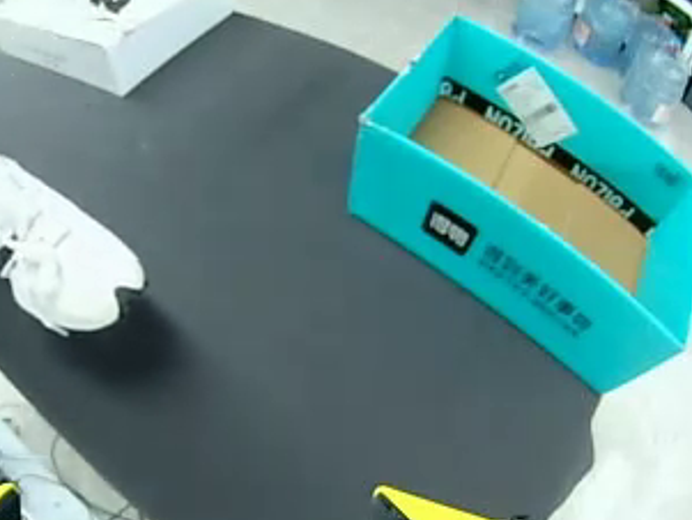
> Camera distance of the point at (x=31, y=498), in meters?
0.888 meters
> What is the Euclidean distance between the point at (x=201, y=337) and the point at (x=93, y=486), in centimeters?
84.4 centimeters
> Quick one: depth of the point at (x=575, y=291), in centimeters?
45.4 centimeters
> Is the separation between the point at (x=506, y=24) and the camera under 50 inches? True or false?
False
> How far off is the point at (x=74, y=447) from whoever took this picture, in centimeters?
42.2 centimeters
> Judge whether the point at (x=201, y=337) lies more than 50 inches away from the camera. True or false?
False
